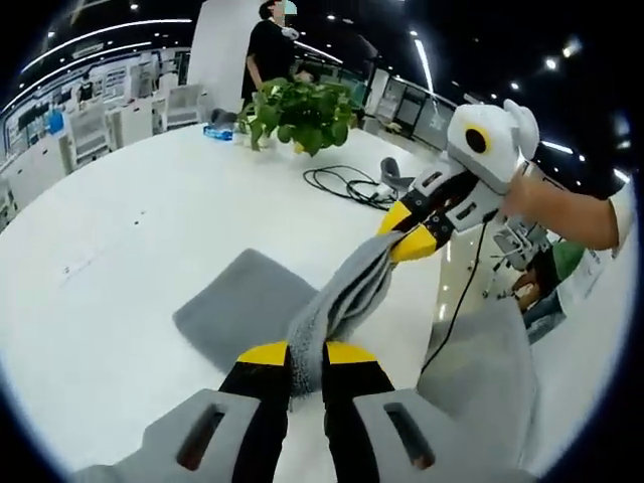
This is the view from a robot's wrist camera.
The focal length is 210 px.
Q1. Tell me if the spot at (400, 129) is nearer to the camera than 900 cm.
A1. Yes.

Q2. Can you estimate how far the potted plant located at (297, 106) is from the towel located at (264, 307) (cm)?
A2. approx 53.9 cm

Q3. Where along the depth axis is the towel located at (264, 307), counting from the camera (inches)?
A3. 11.5 in from the camera.

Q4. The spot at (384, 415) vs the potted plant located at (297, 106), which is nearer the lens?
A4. The spot at (384, 415) is the nearer one.

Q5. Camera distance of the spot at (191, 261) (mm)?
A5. It's roughly 315 mm from the lens.

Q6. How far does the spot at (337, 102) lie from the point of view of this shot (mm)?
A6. It's 548 mm away.

